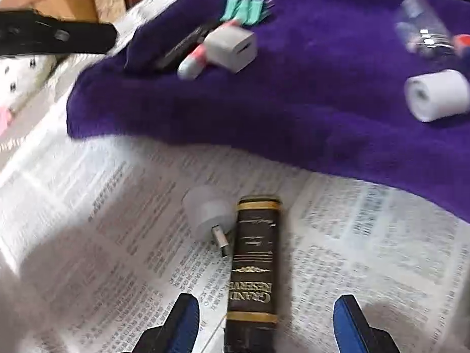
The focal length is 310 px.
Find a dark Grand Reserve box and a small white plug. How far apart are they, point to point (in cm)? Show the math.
Dark Grand Reserve box: pixel (254, 273), depth ~ 13.7 cm
Small white plug: pixel (204, 214), depth ~ 14.2 cm
Offset in the image plane ~ 3.5 cm
Depth offset = 14.2 - 13.7 = 0.5 cm
Straight-line distance = sqrt(offset in the image plane**2 + depth offset**2) = sqrt(3.5**2 + 0.5**2) = 3.5 cm
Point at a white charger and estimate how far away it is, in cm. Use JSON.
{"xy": [230, 48], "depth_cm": 19.0}
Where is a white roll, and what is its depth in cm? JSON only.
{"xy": [437, 94], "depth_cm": 14.6}
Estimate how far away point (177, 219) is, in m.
0.168
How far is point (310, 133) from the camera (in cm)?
14.5
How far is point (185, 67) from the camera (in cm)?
20.5
